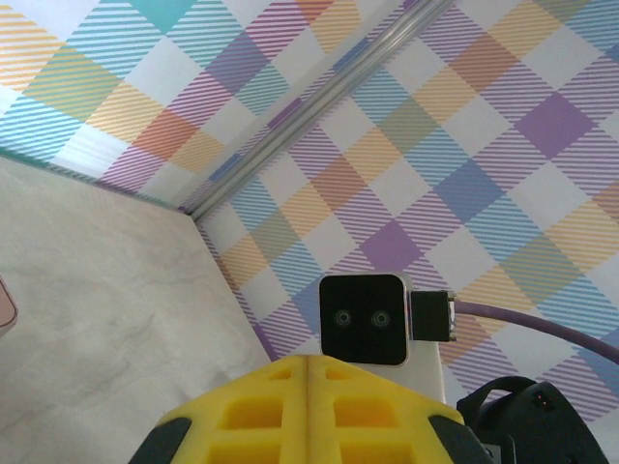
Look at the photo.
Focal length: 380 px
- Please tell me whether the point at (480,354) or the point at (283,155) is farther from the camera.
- the point at (283,155)
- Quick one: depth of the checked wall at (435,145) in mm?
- 717 millimeters
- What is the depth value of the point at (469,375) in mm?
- 640 millimeters
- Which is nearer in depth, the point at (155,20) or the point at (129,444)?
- the point at (129,444)
